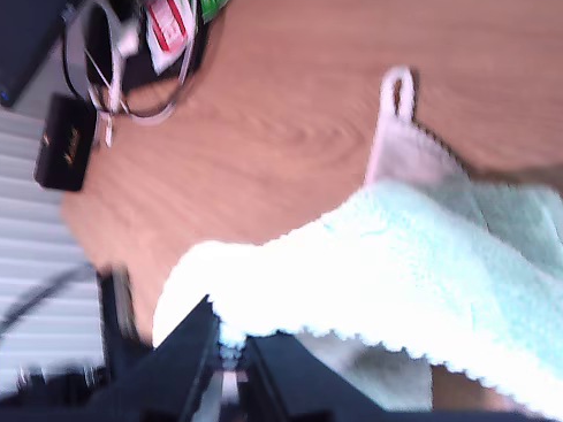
would the small black speaker at x=68, y=137 be more than 2 inches across
Answer:
yep
How long would the small black speaker at x=68, y=137 be if I held it up to a ruler in inches? Just the number.
Answer:
6.1
